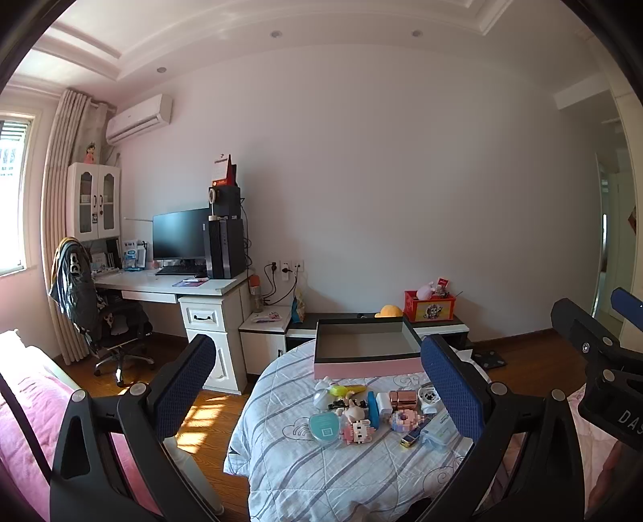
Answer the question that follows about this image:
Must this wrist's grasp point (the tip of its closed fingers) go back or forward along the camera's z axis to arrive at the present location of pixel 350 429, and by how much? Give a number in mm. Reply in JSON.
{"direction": "forward", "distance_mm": 220}

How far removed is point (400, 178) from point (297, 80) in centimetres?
111.8

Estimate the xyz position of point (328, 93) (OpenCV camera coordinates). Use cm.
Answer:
(8.8, -129.3, 155.0)

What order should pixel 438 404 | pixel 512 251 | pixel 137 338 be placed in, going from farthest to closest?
pixel 512 251
pixel 137 338
pixel 438 404

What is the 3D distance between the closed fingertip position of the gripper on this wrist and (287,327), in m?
1.43

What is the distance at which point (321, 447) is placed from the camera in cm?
33.3

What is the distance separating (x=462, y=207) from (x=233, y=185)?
1.65 meters

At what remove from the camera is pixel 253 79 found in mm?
1563

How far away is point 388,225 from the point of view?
166.4cm

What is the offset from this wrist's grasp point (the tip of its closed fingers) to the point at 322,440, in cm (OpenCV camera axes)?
(1.0, 24.8, 19.5)

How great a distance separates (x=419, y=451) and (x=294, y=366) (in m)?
0.38

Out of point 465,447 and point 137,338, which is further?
point 137,338

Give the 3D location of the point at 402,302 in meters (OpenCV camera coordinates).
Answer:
(0.631, 0.280, 1.737)

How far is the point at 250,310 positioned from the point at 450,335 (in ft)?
4.42

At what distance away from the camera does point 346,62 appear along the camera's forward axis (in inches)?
58.57

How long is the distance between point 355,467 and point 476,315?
74.85 inches

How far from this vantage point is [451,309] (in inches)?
58.98

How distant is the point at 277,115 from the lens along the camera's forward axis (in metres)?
1.60

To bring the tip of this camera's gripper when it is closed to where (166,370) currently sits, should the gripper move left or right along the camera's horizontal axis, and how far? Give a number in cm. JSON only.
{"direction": "left", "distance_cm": 5.7}

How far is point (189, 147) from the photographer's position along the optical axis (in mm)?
1690

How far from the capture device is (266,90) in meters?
1.58

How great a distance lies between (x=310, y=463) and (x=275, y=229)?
156.2cm

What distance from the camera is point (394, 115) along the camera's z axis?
5.050 ft

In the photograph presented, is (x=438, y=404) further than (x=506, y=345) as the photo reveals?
No

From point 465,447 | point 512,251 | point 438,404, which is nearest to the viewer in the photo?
point 465,447

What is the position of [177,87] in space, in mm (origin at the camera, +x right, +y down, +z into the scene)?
(-1310, -1672, 1605)
